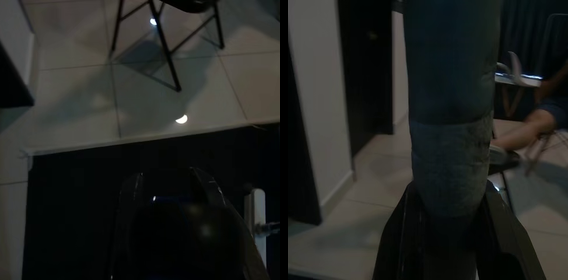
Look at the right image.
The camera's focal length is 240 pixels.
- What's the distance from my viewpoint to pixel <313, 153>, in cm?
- 101.4 cm
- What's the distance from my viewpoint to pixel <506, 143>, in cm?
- 110.3 cm
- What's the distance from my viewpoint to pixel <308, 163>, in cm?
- 99.6 cm
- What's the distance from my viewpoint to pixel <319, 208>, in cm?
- 108.5 cm
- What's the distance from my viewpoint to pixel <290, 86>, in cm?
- 88.5 cm
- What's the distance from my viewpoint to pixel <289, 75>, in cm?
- 87.5 cm
